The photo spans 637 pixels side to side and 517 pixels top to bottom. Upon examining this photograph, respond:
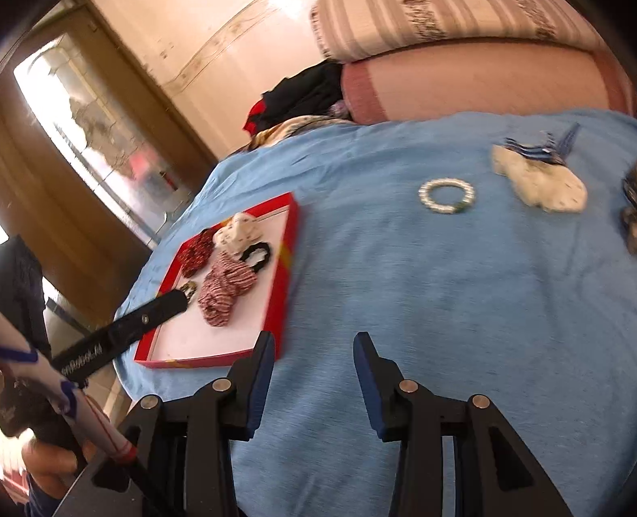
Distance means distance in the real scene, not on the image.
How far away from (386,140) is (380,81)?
199 millimetres

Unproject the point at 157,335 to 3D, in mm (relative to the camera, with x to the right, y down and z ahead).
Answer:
(-268, 124, 336)

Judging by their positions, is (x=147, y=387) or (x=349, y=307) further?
(x=147, y=387)

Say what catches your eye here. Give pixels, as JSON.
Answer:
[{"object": "pearl bracelet", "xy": [447, 195]}, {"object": "glazed wooden door", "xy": [95, 127]}]

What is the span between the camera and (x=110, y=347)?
0.291 feet

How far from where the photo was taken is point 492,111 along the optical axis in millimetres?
374

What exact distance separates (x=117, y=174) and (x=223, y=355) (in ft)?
3.555

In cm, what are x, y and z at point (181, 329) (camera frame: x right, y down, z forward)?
(-20.0, 10.1, 31.4)

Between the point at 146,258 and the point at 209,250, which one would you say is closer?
the point at 209,250

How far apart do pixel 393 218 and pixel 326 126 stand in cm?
44.4

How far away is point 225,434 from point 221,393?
1.4cm

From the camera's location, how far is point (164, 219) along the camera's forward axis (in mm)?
1000

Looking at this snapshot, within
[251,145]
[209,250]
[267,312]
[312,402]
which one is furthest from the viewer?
[251,145]

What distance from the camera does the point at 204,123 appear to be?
3.600 feet

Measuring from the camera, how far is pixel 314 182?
1.403 feet

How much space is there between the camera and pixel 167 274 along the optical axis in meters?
0.407

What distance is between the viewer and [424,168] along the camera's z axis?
31.8cm

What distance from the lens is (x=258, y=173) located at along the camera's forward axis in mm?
615
